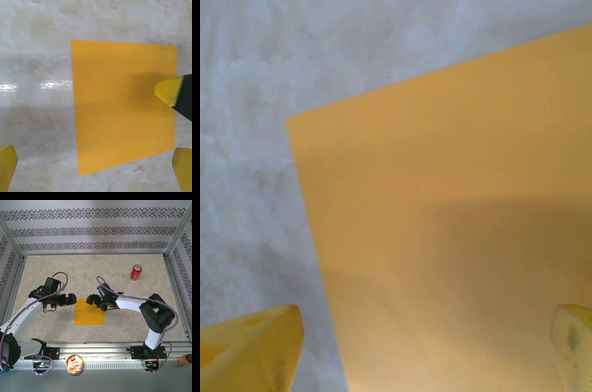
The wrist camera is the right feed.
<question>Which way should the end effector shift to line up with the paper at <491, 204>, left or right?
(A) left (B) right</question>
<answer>(B)</answer>
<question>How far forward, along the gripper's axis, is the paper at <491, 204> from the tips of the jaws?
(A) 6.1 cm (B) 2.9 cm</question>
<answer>(B)</answer>
